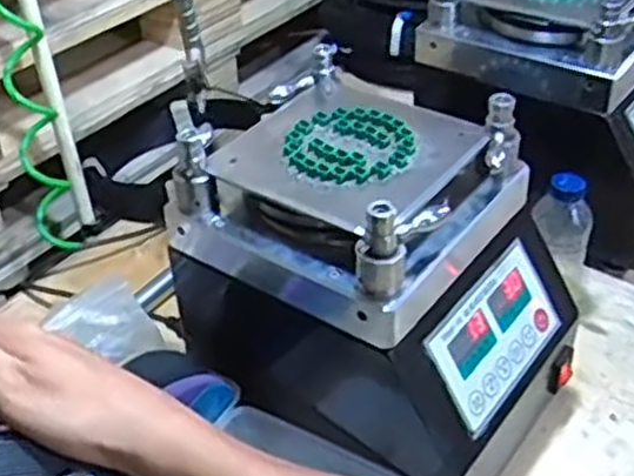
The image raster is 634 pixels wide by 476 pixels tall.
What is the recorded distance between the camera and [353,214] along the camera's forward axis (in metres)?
0.603

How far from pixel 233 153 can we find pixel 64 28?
0.453 metres

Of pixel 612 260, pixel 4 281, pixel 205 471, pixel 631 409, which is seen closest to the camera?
pixel 205 471

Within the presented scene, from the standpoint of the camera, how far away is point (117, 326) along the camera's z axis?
737mm

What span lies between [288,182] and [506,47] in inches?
14.81

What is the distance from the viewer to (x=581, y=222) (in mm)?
846

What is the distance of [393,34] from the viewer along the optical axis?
1.232 meters

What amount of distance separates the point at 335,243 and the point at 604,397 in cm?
34.1

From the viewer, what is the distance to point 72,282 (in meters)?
0.998

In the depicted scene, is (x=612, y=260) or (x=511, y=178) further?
(x=612, y=260)

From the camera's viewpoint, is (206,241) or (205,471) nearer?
(205,471)

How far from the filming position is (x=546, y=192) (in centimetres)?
83.2

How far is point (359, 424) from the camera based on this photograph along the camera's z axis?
29.49 inches

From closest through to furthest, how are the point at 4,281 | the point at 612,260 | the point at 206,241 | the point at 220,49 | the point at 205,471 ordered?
the point at 205,471, the point at 206,241, the point at 612,260, the point at 4,281, the point at 220,49

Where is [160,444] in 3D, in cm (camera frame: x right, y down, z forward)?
(-7.2, 9.5, 39.3)

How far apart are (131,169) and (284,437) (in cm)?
61.2

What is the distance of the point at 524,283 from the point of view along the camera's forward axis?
72.1 cm

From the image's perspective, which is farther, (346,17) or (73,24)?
(346,17)

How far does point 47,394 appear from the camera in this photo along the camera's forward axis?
404 mm

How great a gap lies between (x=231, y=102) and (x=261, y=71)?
29.2cm

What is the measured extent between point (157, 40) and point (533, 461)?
0.813m

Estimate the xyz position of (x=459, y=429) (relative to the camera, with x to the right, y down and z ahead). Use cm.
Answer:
(10.5, 14.2, 64.6)

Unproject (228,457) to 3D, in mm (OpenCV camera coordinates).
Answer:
(-40, 100, 392)
